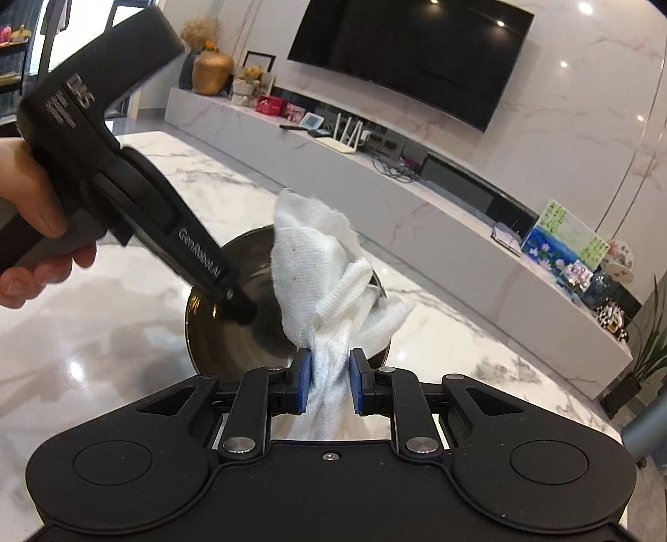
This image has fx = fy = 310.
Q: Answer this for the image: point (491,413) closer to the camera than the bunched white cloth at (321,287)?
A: Yes.
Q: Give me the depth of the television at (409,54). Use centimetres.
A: Approx. 116.1cm.
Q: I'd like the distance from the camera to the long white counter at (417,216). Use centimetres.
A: Approx. 129.2cm.
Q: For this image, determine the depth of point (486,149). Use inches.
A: Approx. 48.4in.
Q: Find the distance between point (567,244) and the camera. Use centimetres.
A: Approx. 113.4cm.
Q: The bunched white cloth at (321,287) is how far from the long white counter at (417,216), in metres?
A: Approx. 1.243m.
